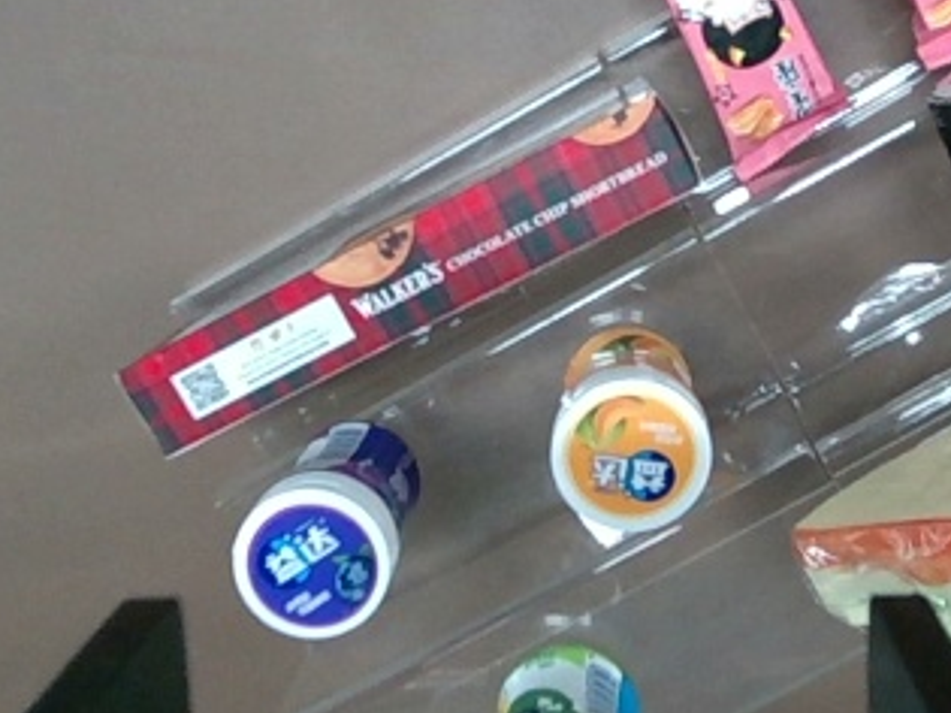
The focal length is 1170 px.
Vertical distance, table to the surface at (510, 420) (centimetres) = 2.1
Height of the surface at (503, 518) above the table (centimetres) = 2.3
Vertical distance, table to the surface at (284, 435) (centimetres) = 2.7
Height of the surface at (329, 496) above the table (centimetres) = 16.9
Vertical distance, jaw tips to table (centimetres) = 40.5
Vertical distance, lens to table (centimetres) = 55.2
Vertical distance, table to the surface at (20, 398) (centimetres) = 0.0
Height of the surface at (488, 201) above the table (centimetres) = 11.1
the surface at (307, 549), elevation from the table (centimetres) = 17.1
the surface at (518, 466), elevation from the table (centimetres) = 2.0
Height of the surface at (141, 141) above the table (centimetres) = 0.0
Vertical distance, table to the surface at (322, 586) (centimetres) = 17.0
